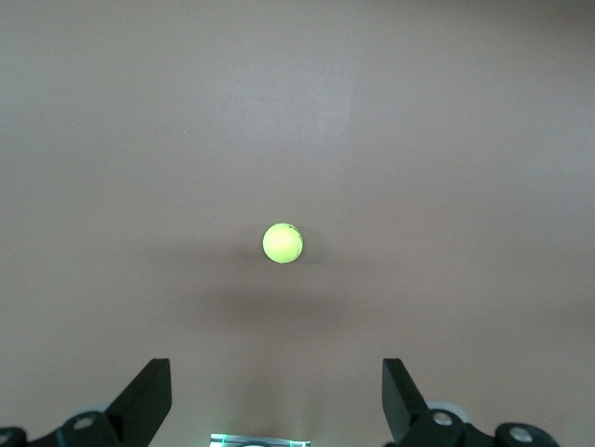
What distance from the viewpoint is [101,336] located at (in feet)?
2.125

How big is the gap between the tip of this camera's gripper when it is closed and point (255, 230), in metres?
0.469

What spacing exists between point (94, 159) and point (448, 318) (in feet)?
2.237

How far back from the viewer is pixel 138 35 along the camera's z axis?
0.564m

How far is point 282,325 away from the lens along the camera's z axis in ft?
2.156

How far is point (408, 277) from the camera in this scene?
0.650m

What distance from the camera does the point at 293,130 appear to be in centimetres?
59.8

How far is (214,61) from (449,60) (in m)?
0.383

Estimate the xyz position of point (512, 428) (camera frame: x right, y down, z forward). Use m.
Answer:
(0.059, 0.056, 0.099)

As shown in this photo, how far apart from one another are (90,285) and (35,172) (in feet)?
0.685

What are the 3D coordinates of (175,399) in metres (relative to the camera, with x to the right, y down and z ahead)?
(-0.236, 0.323, 0.675)

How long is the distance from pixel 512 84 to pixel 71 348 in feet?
2.956

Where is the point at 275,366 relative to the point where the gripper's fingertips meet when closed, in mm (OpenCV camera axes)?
(-36, 196, 506)

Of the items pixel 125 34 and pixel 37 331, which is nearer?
pixel 125 34

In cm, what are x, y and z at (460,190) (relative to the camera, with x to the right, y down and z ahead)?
(28.0, -6.5, 62.6)

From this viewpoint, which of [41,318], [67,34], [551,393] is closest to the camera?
[67,34]

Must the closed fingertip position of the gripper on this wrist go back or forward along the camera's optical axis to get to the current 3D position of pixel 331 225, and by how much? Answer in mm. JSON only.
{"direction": "forward", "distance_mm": 465}

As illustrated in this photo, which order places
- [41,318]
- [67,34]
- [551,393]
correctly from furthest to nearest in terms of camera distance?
1. [551,393]
2. [41,318]
3. [67,34]

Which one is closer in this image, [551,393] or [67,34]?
[67,34]

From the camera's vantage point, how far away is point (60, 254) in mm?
619

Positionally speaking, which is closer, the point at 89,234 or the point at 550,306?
the point at 89,234

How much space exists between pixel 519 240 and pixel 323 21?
1.666 ft

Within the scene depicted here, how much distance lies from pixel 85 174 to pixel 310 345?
491 millimetres

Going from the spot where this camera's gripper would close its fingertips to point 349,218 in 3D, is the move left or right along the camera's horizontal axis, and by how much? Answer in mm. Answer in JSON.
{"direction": "right", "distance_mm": 95}

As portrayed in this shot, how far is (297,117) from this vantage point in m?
0.595

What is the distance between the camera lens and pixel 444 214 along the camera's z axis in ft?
2.076

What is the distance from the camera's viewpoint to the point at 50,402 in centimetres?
66.6
